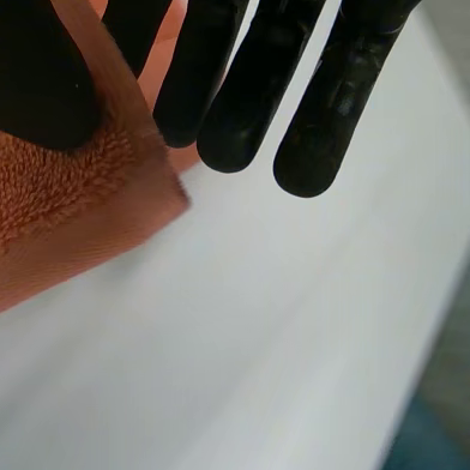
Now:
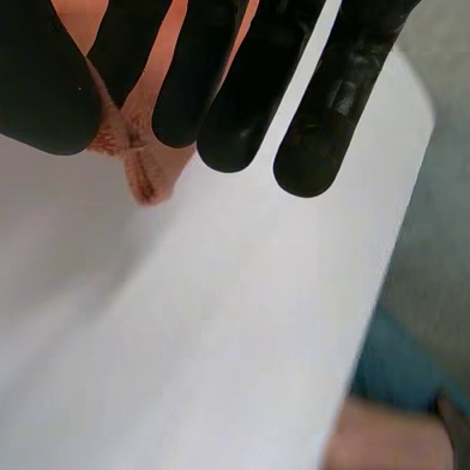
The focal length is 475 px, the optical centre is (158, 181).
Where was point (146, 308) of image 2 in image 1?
[142, 409]
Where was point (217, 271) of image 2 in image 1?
[231, 364]
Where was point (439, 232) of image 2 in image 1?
out of view
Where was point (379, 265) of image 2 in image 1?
[419, 354]
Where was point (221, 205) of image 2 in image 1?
[244, 284]
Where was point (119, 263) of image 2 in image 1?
[115, 354]
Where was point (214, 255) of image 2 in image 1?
[229, 345]
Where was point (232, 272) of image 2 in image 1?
[247, 365]
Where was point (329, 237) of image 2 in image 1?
[365, 322]
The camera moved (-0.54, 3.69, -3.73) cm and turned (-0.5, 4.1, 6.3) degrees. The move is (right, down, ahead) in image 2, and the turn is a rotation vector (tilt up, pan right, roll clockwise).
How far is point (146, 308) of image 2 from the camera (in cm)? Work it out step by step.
Same point in image 1: (142, 409)
Lens distortion: small
With the camera's turn undone = (142, 409) rotated by (0.5, -4.1, -6.3) degrees = (133, 407)
Disparity in y = 407 - 308 = 99 px
Pixels from centre = 407 - 181 = 226 px
Depth = (focal length * move down - pixels from centre * move ahead) / disparity = (475 * 3.69 - 226 * (-3.73)) / 99 = (1752.75 - (-842.98)) / 99 = 2595.73 / 99 = 26.2 cm
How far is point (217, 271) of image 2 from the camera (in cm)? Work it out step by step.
Same point in image 1: (231, 364)
Lens distortion: small
With the camera's turn undone = (231, 364) rotated by (0.5, -4.1, -6.3) degrees = (216, 350)
Disparity in y = 350 - 271 = 79 px
Pixels from centre = 350 - 181 = 169 px
Depth = (focal length * move down - pixels from centre * move ahead) / disparity = (475 * 3.69 - 169 * (-3.73)) / 79 = (1752.75 - (-630.37)) / 79 = 2383.12 / 79 = 30.2 cm
